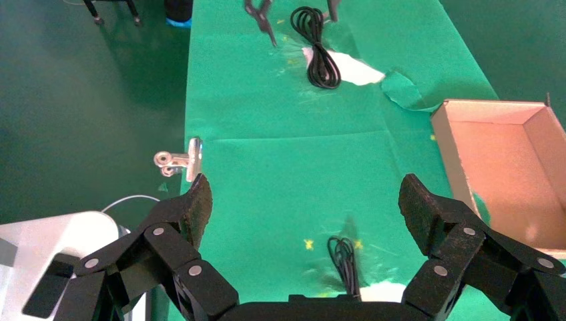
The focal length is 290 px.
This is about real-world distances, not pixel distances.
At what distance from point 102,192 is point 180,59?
778mm

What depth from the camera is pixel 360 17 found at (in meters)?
0.671

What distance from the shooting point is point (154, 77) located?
1443mm

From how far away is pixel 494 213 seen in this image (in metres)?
0.427

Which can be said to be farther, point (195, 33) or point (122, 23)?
point (122, 23)

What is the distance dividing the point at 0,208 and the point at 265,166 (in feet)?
3.916

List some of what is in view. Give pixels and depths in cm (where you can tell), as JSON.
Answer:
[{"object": "box", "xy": [507, 167], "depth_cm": 47.3}, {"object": "power cord", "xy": [320, 50]}, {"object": "thin mouse cable", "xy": [344, 257]}]

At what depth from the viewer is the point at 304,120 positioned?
1.647 feet

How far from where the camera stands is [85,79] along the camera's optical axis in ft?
4.627

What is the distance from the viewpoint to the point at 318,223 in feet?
1.342

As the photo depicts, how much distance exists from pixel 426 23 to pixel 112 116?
128.9 cm

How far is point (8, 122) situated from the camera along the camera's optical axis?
1250 millimetres

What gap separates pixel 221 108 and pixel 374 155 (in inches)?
10.57

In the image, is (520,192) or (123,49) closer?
(520,192)

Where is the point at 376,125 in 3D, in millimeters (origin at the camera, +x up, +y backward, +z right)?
(67, -508, 159)

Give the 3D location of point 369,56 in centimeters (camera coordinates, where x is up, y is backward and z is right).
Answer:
(22.1, -59.9, 17.4)

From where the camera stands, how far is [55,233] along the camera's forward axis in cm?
37.6

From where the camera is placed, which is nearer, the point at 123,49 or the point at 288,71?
the point at 288,71
